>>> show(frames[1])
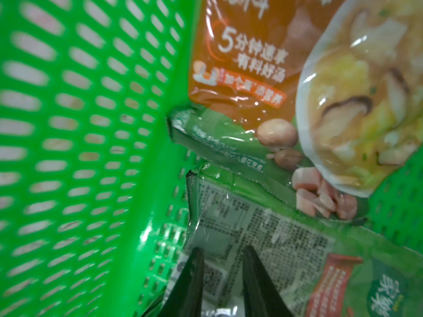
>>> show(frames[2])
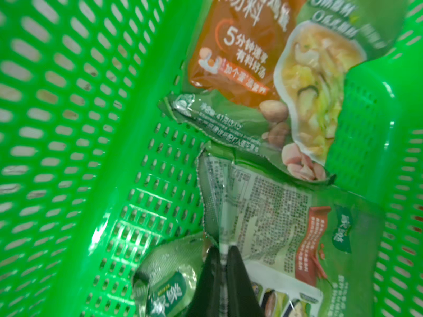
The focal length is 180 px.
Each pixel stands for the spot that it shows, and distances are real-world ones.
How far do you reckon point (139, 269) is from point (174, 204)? Measured in 3D, the distance from point (139, 269) to point (174, 204) is 0.05 metres.
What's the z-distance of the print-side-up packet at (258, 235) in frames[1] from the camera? The distance between the camera and the print-side-up packet at (258, 235) in frames[1] comes out to 0.09 metres.
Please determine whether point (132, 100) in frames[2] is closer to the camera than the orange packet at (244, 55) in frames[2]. No
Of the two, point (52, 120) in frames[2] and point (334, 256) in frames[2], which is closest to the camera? Comparing how far point (52, 120) in frames[2] and point (334, 256) in frames[2] are from the camera, the nearer is point (52, 120) in frames[2].
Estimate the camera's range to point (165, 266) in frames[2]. Measured from the camera, point (165, 266) in frames[2] is 0.12 metres away.
